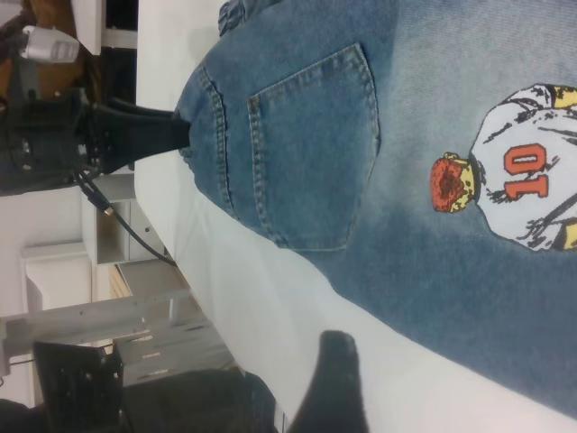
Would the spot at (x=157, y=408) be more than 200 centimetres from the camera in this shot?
no
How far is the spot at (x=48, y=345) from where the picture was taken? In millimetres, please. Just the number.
1276
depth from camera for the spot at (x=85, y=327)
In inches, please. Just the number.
64.1
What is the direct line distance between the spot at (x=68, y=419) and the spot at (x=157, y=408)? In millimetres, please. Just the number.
191
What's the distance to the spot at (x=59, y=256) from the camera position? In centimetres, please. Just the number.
297.4
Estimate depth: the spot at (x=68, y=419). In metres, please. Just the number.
1.158
